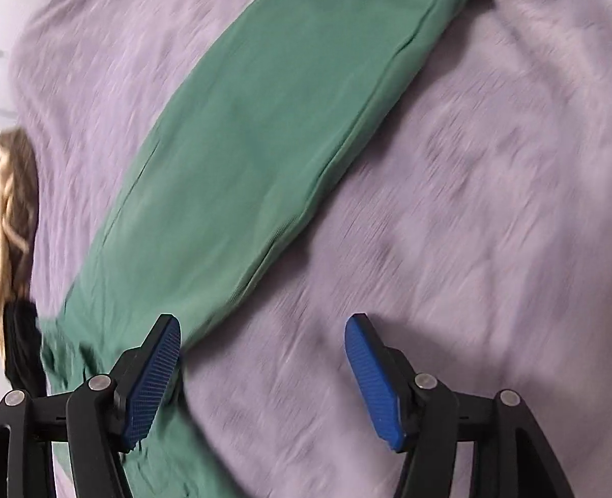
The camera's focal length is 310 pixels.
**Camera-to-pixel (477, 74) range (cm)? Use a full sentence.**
Measured from the camera, pixel (477, 74) is 11.6 cm away.

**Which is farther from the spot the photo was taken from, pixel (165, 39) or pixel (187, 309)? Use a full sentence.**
Between pixel (187, 309) and pixel (165, 39), the one that lies farther from the camera is pixel (165, 39).

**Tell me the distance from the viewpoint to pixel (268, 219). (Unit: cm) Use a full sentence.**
Measured from the camera, pixel (268, 219) is 14.7 cm away.

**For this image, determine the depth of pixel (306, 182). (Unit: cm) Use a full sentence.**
In this image, the depth of pixel (306, 182) is roughly 14.2 cm.

